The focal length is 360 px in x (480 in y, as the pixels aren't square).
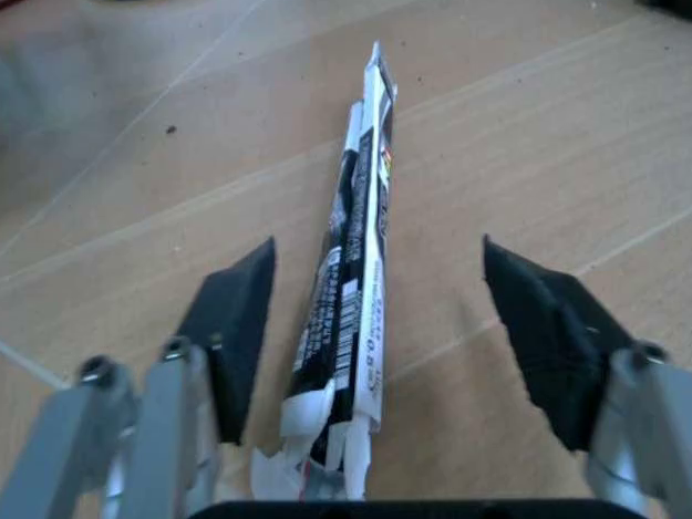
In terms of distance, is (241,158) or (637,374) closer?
(637,374)

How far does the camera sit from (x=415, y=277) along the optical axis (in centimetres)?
20.1

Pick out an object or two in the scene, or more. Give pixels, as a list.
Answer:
- tube [357,259]

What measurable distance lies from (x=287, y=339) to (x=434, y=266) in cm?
8.7

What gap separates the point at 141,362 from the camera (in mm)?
190

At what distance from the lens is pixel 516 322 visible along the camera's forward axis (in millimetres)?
119

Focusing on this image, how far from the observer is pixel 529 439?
0.499 ft

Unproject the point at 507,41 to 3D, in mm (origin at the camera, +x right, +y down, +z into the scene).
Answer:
(147, -148, 324)

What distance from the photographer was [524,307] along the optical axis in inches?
4.51

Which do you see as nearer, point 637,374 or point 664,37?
point 637,374

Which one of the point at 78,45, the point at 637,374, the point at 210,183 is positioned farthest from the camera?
the point at 78,45

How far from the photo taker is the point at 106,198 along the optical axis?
26.8 centimetres

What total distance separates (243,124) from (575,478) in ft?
0.921

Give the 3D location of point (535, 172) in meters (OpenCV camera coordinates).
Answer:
(0.124, -0.043, 0.234)

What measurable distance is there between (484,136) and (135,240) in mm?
250

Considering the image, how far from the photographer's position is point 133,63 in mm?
383

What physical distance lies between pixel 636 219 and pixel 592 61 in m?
0.142

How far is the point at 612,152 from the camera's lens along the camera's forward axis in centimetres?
23.7
